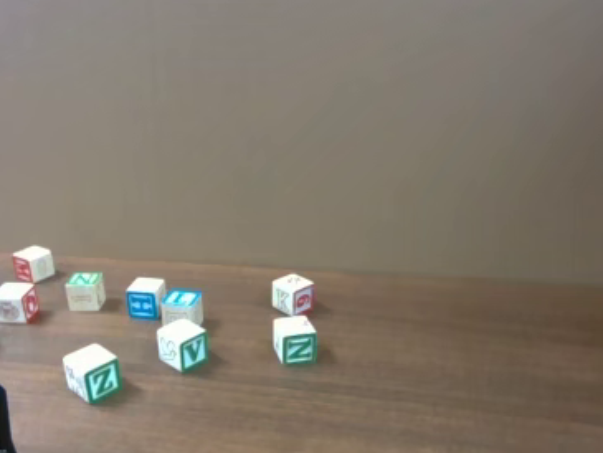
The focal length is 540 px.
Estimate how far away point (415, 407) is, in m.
0.41
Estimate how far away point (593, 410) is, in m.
0.41
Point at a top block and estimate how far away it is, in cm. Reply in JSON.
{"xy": [289, 290], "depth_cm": 52.6}
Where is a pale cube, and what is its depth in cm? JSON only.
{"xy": [91, 364], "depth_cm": 40.5}
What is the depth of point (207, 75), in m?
0.56
